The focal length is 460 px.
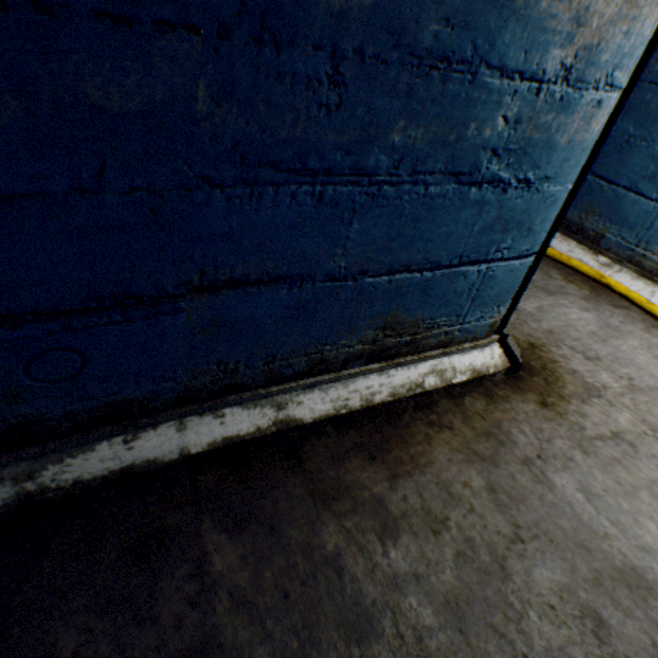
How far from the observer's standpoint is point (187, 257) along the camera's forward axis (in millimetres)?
1174

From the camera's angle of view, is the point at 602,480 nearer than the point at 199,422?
No

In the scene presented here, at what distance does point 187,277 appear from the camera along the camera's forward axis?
3.98 ft

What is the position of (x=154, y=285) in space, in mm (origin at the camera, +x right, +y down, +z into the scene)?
(-463, -116, 1170)

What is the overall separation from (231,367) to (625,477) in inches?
64.2

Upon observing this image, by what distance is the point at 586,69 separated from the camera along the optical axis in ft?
4.94

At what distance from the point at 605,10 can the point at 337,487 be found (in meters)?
1.69

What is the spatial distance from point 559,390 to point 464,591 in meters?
1.25

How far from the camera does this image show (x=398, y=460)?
1.78 metres

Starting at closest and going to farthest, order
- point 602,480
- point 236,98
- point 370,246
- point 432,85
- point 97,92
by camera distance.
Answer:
point 97,92 < point 236,98 < point 432,85 < point 370,246 < point 602,480

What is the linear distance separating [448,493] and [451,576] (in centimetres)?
30

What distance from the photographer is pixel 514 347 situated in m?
2.41

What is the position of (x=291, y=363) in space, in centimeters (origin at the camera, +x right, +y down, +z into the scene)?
(-14, 12, 166)

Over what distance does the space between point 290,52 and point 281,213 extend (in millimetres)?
395

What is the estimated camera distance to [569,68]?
146 cm

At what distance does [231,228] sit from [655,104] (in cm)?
336

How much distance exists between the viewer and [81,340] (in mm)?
1145

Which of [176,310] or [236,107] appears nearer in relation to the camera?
[236,107]

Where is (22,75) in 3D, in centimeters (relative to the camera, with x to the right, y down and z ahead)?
(-55, -46, 75)

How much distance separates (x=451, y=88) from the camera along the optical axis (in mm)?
1278

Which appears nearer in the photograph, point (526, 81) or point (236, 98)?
point (236, 98)

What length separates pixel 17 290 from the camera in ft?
3.20

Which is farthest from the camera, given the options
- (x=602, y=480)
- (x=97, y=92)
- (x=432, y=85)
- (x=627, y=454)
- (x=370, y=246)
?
(x=627, y=454)
